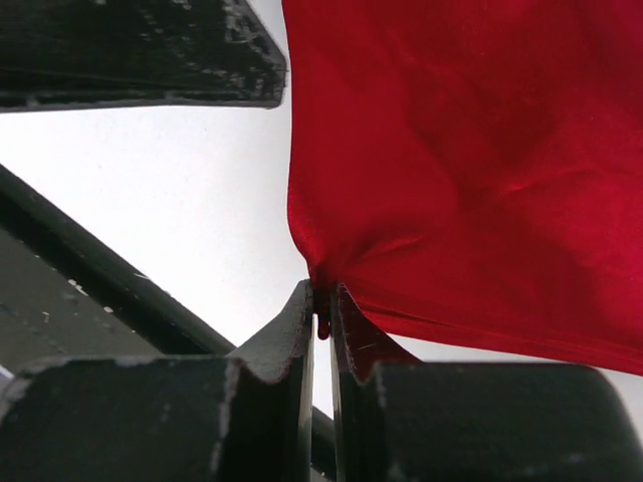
Which object, the surface at (278, 201) or the surface at (462, 115), has more distance to the camera?
=> the surface at (278, 201)
Which object, the surface at (217, 25) or the surface at (427, 302), has more distance to the camera?
=> the surface at (427, 302)
Which object, the surface at (61, 341) or the surface at (495, 82), has more distance to the camera?
=> the surface at (61, 341)
i need the depth for the surface at (564, 141)
Round it.
=> 15 centimetres
Taking depth into account, what's the distance between the surface at (278, 201) and the surface at (217, 25)? Round it.
=> 12 centimetres
